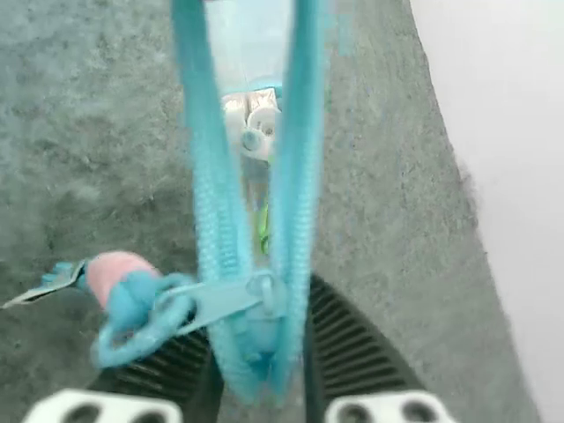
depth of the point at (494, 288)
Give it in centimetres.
About 42.1 cm
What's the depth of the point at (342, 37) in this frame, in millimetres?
About 386 mm
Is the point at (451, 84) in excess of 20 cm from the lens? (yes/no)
Yes
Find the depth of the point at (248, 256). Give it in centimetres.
About 10.3 cm
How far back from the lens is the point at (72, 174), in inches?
About 8.7 in
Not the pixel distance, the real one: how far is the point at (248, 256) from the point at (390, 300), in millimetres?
About 253 mm
